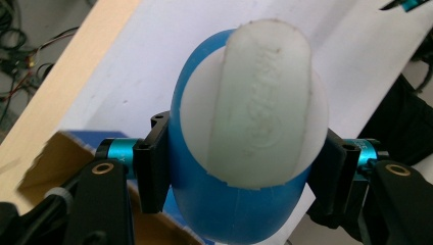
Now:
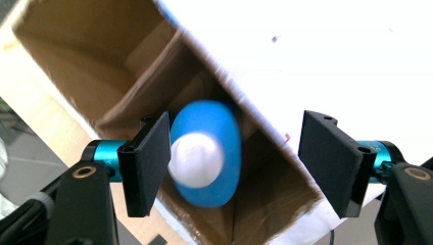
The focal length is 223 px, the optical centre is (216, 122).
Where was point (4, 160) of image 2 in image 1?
out of view
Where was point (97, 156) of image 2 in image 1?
on the gripper
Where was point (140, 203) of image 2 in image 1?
on the gripper
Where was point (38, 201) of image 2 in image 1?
on the gripper
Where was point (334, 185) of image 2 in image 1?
on the gripper
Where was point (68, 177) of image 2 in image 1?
on the gripper
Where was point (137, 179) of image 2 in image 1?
on the gripper
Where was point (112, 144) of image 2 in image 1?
on the gripper
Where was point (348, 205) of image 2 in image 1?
on the gripper
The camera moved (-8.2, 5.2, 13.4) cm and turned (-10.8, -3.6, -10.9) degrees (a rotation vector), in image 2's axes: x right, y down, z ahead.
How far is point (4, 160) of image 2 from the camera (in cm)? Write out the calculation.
In image 1: out of view, so can't triangulate
Estimated depth ≈ 113.4 cm
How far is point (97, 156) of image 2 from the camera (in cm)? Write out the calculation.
In image 1: it moves with the camera, so can't triangulate
Estimated depth ≈ 7.9 cm
